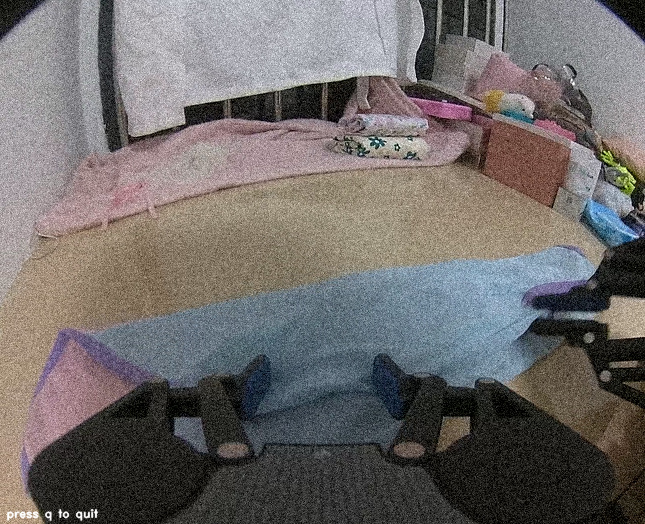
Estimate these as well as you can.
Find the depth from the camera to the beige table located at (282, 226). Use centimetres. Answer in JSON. {"result_cm": 32}
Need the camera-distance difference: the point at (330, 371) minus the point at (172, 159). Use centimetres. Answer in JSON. {"result_cm": -31}
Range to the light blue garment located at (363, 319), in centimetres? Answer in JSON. {"result_cm": 18}
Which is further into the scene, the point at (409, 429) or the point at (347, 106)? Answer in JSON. {"result": "point at (347, 106)"}
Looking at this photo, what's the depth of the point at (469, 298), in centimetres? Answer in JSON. {"result_cm": 19}
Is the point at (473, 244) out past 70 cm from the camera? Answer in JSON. {"result": false}
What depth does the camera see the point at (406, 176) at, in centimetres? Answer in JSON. {"result_cm": 48}
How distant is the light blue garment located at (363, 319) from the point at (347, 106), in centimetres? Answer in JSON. {"result_cm": 73}
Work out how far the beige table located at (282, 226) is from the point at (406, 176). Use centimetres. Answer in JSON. {"result_cm": 28}
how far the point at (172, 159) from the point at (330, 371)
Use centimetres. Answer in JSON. {"result_cm": 51}
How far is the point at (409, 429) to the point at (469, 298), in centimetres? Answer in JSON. {"result_cm": 15}
